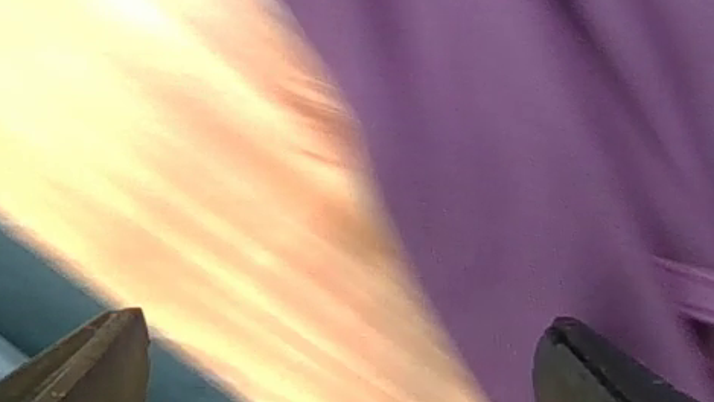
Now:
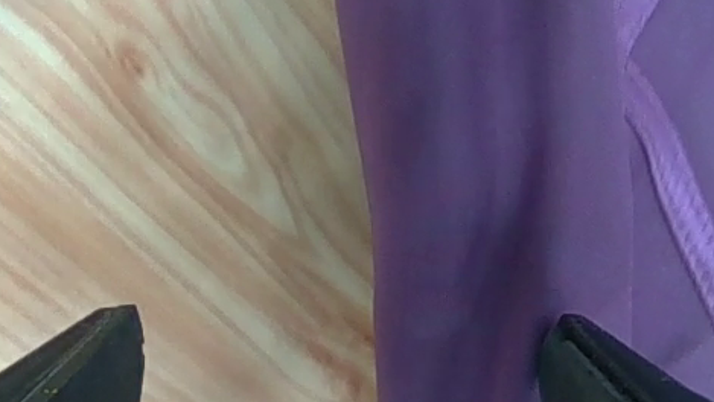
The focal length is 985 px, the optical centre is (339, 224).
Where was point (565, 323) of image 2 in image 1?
on the gripper
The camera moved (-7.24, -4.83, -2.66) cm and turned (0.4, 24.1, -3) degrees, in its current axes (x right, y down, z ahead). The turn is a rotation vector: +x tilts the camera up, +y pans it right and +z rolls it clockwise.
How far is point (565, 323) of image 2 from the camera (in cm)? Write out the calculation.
Same point in image 1: it moves with the camera, so can't triangulate
Depth by eye ≈ 13.8 cm
